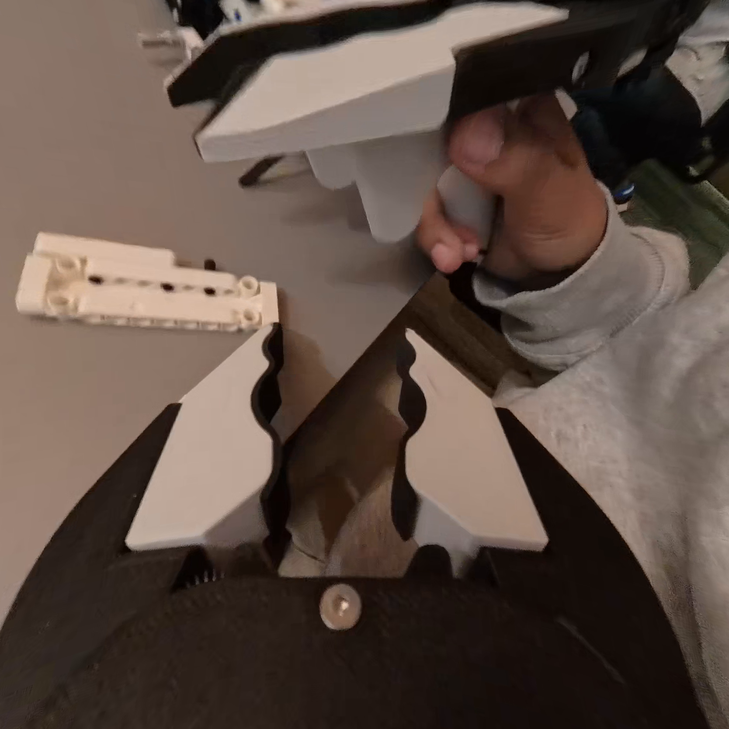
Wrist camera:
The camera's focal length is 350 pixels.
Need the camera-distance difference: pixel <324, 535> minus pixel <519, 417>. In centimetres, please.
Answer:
-5.1 cm
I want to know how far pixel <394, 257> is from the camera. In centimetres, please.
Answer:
20.8 cm
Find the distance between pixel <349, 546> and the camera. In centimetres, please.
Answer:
13.9 cm
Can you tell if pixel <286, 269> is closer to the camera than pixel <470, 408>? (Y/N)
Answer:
N
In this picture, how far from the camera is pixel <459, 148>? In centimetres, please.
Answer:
11.6 cm
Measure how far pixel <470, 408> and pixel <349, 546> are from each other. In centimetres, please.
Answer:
8.3 cm
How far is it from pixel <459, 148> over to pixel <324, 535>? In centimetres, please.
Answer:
14.7 cm
